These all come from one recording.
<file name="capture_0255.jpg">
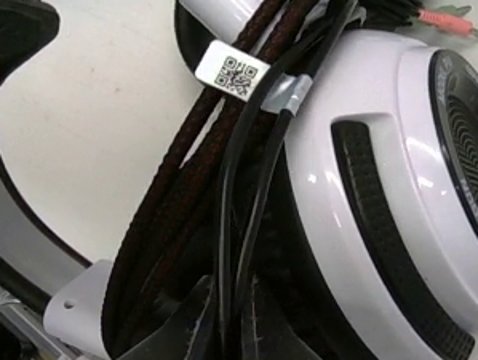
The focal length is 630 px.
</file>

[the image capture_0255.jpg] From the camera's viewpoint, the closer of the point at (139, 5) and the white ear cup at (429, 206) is the white ear cup at (429, 206).
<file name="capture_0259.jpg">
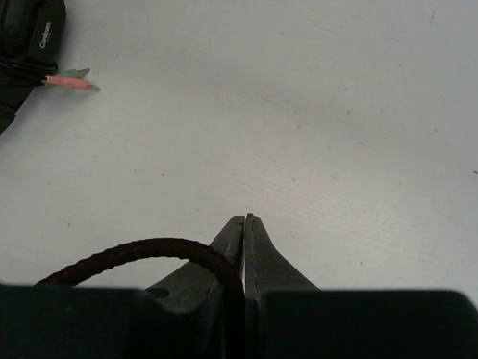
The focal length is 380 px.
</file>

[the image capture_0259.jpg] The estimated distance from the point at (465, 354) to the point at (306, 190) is 0.305 m.
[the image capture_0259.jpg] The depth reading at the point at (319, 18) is 0.355 m.
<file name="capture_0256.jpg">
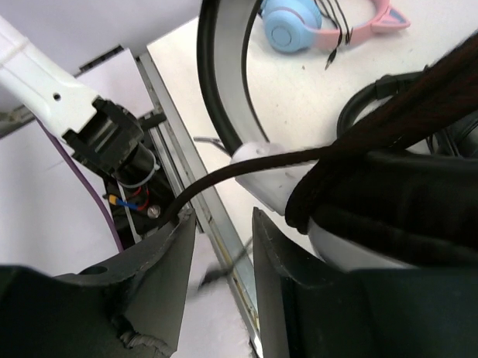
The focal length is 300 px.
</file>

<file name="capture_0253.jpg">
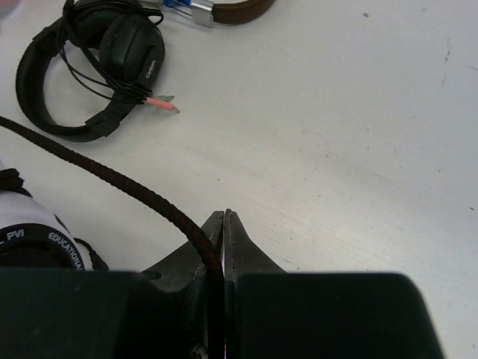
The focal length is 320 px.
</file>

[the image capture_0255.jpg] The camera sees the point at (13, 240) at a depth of 0.239 m.
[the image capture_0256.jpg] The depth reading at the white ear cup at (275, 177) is 0.116 m.
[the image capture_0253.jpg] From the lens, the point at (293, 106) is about 0.380 m away.
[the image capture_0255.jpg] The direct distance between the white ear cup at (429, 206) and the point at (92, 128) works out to 0.382 m.
